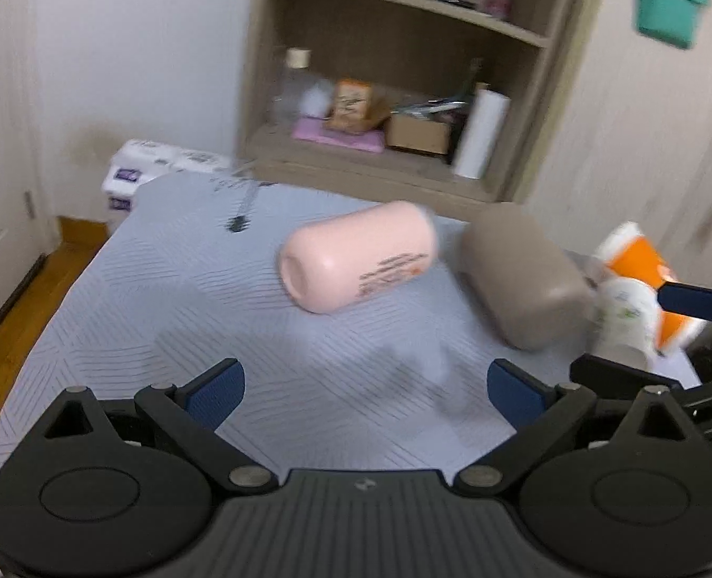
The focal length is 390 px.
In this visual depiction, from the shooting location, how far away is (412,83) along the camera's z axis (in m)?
0.80

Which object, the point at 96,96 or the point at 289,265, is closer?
the point at 289,265

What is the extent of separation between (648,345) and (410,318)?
19.4cm

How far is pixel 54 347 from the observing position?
0.641 feet

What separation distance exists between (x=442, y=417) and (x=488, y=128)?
0.61 metres

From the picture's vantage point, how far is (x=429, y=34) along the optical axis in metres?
0.72

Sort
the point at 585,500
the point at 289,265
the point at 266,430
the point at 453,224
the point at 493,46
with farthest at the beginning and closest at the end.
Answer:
the point at 493,46, the point at 453,224, the point at 289,265, the point at 266,430, the point at 585,500

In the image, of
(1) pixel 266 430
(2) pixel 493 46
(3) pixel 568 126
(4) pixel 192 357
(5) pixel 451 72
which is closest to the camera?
(1) pixel 266 430

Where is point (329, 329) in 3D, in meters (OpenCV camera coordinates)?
(-0.018, 0.028, 0.265)

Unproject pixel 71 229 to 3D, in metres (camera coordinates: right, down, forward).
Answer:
(-1.049, -0.204, 1.165)

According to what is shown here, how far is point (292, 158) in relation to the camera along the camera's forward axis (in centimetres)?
65.8

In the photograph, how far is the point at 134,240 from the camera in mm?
287

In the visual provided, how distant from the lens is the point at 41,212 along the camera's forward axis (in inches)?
40.78

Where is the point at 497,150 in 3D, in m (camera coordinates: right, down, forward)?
(0.269, -0.261, 0.682)

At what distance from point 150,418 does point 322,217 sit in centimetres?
29.9

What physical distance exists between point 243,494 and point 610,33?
27.25 inches

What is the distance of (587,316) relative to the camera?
1.094 feet

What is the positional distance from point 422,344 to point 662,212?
0.70m

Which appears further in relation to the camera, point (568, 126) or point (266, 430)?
point (568, 126)

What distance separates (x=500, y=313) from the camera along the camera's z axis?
274 mm

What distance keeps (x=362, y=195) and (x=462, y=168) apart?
8.58 inches

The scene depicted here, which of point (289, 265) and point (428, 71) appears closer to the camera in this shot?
point (289, 265)

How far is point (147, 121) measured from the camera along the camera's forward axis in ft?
3.06
